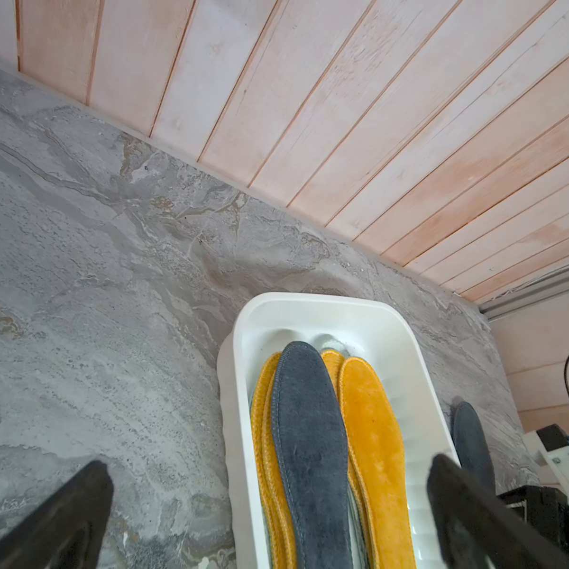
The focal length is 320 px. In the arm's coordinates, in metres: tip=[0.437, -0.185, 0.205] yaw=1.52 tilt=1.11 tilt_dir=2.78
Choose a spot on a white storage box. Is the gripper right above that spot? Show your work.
White storage box: at (315, 300)
Spot straight below the gripper: (130, 489)
Offset right in the picture ~ 0.123 m
Offset up in the picture ~ 0.148 m
Picture right, in the arm's axes = (cos(yaw), sin(yaw)) = (cos(1.52), sin(1.52)) = (0.051, 0.999)
Picture up, in the arm's axes = (-sin(yaw), cos(yaw)) = (-0.999, 0.051)
Move = offset right * picture right + offset up * picture up = 0.123 * (0.051, 0.999) + 0.148 * (-0.999, 0.051) = (-0.142, 0.130) m
Target = tip + move = (0.437, -0.185) + (-0.142, 0.130) = (0.295, -0.055) m
Distance to move = sqrt((-0.142)**2 + 0.130**2) = 0.193 m
Lined up (within 0.02 m)? 0.193 >= 0.02, so no
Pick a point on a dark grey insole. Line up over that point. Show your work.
Dark grey insole: at (308, 443)
Spot straight below the gripper: (130, 489)
Offset right in the picture ~ 0.126 m
Offset up in the picture ~ 0.032 m
Picture right, in the arm's axes = (cos(yaw), sin(yaw)) = (cos(1.52), sin(1.52)) = (0.051, 0.999)
Picture up, in the arm's axes = (-sin(yaw), cos(yaw)) = (-0.999, 0.051)
Move = offset right * picture right + offset up * picture up = 0.126 * (0.051, 0.999) + 0.032 * (-0.999, 0.051) = (-0.026, 0.128) m
Target = tip + move = (0.437, -0.185) + (-0.026, 0.128) = (0.411, -0.057) m
Distance to move = sqrt((-0.026)**2 + 0.128**2) = 0.131 m
Lined up already (within 0.02 m)? 0.131 >= 0.02, so no
